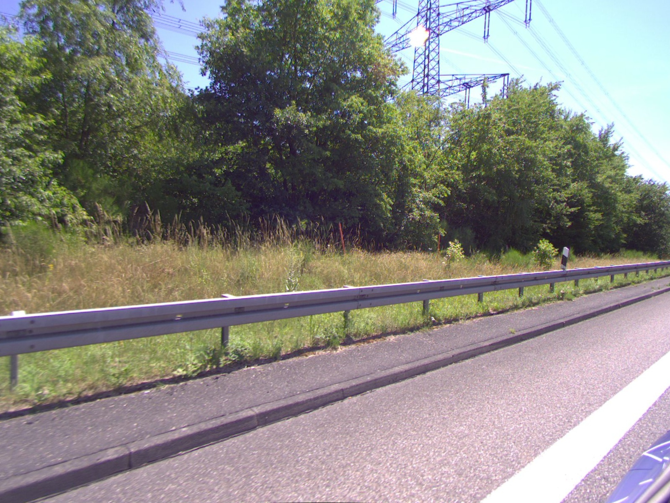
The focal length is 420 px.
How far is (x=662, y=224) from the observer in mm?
47756

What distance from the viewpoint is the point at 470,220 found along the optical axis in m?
25.8

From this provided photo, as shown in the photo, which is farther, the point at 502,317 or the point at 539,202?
the point at 539,202

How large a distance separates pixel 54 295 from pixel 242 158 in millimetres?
8092

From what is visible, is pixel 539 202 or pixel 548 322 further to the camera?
pixel 539 202

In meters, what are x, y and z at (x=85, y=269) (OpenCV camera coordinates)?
(-4.32, 0.30, 7.07)

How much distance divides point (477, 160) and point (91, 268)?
71.9 feet

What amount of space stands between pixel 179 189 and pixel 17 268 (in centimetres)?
803

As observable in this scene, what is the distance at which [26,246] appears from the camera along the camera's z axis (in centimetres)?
673

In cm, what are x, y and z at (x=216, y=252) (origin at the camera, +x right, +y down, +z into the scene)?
(-274, 2, 948)

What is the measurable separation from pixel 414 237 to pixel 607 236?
1118 inches

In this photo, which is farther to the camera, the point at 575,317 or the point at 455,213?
the point at 455,213

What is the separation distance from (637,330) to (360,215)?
40.4ft

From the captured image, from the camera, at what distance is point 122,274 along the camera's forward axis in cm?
744

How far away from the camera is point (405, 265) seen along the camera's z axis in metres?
12.9

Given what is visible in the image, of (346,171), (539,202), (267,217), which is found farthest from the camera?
(539,202)

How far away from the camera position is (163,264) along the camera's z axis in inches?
326

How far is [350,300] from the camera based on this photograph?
18.5 ft

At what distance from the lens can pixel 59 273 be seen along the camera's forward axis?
6.75 m

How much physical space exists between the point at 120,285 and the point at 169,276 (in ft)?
3.30

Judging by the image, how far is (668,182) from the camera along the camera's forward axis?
5188 centimetres

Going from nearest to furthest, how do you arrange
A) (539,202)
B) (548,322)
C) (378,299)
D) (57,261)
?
(378,299)
(57,261)
(548,322)
(539,202)

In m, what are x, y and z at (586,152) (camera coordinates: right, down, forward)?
(22.00, -8.38, 37.06)
